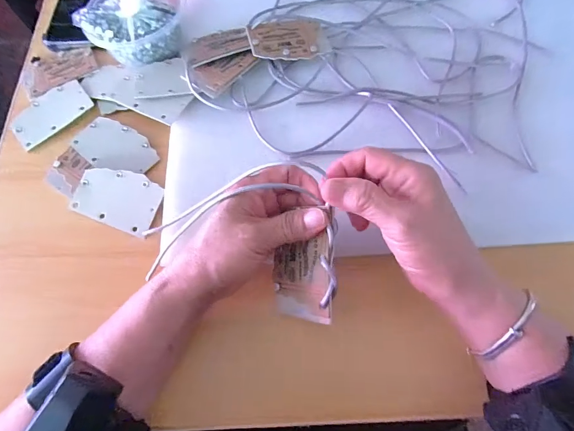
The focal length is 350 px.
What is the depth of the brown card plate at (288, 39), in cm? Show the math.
Endpoints: (249, 41), (326, 38)
Physical span ~ 8.4 cm
Span in the image = sqrt((326 - 249)**2 + (41 - 38)**2) = 77 px
Distance = focal length * physical span / span in the image = 350 * 8.4 / 77 = 38.2 cm
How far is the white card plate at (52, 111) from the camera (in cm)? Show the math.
Endpoints: (15, 137), (83, 89)
Physical span ~ 9.1 cm
Span in the image = sqrt((83 - 15)**2 + (137 - 89)**2) = 83 px
Distance = focal length * physical span / span in the image = 350 * 9.1 / 83 = 38.4 cm
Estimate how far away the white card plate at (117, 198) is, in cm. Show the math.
Endpoints: (80, 181), (156, 212)
Physical span ~ 7.9 cm
Span in the image = sqrt((156 - 80)**2 + (212 - 181)**2) = 82 px
Distance = focal length * physical span / span in the image = 350 * 7.9 / 82 = 33.7 cm
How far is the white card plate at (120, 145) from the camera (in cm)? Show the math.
Endpoints: (80, 131), (152, 167)
Physical span ~ 8.2 cm
Span in the image = sqrt((152 - 80)**2 + (167 - 131)**2) = 80 px
Distance = focal length * physical span / span in the image = 350 * 8.2 / 80 = 35.9 cm
